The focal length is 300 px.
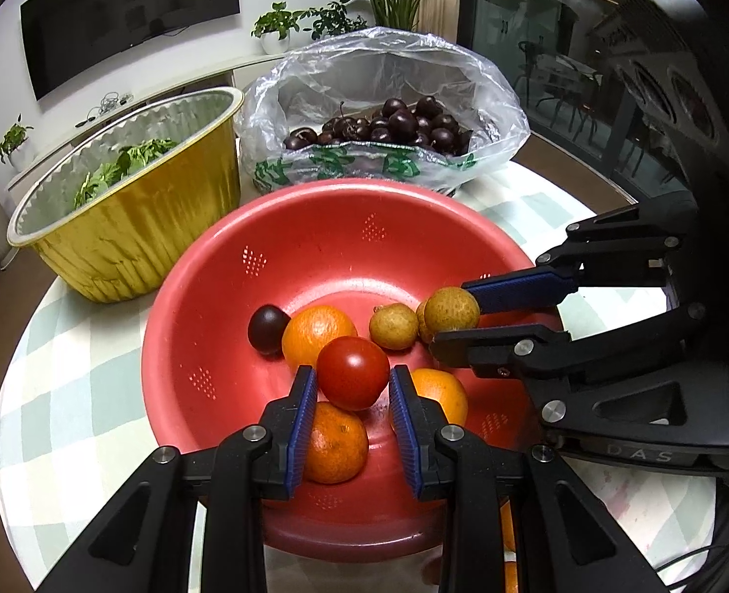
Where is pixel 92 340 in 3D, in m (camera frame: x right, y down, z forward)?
(-0.214, 0.035, 0.167)

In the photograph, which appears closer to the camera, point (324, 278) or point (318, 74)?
point (324, 278)

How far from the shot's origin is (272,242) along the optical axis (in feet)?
0.591

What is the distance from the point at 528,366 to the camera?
8.5 cm

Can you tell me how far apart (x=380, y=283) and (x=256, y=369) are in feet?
0.320

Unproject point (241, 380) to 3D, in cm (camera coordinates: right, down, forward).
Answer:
(-6.7, 4.6, 15.3)

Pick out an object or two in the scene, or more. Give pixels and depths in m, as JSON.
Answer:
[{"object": "oranges", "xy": [317, 329], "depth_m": 0.141}, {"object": "glossy red tomato", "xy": [353, 372], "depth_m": 0.117}]

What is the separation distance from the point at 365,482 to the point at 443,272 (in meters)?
0.128

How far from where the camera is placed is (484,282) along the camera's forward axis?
13.9 centimetres

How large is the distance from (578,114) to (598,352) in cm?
257.5

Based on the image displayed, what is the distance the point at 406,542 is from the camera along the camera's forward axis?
2.83 inches

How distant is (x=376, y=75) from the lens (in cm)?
26.7

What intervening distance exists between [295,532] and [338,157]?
8.72 inches

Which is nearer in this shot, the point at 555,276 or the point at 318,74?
the point at 555,276

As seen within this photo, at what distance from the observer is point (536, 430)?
94 mm

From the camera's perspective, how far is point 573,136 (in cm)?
168.0

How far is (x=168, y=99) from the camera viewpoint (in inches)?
9.44

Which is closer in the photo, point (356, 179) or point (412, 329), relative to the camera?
point (412, 329)
